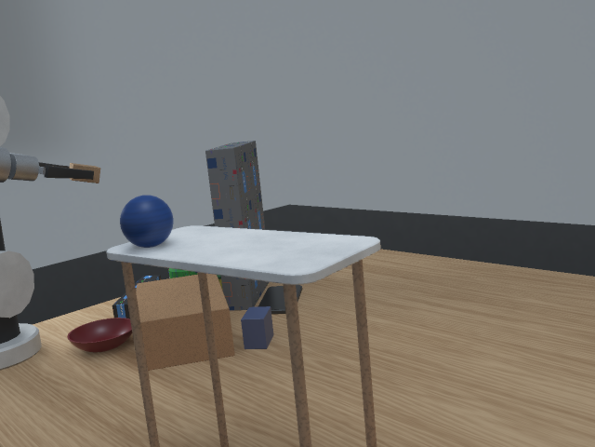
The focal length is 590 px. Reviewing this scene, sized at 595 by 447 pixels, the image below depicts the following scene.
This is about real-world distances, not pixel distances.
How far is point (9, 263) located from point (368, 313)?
61.3cm

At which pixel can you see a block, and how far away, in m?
(257, 328), 0.917 m

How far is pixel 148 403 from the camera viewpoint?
0.56m

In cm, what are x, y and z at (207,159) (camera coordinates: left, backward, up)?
(16.3, -106.4, 11.6)

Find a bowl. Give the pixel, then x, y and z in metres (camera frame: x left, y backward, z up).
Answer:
[100,333], at (0.350, -1.030, -0.196)

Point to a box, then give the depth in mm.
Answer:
(237, 209), 1076 mm

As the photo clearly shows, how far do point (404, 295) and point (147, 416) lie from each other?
0.66m

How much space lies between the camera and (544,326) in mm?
918

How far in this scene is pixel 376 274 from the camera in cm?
126.8

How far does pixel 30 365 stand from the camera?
0.94m

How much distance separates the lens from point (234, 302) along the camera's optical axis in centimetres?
111.4

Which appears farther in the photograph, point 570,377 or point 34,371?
point 34,371

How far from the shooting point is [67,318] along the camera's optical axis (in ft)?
3.82

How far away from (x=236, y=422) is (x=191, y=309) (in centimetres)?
23.6

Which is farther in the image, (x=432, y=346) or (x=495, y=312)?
(x=495, y=312)

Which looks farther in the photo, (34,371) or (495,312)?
(495,312)

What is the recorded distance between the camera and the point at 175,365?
0.89 metres

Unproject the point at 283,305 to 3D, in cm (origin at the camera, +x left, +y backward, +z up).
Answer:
(2.7, -109.4, -15.3)

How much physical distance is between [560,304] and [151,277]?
80.0 cm

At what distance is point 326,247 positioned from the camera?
1.530 feet
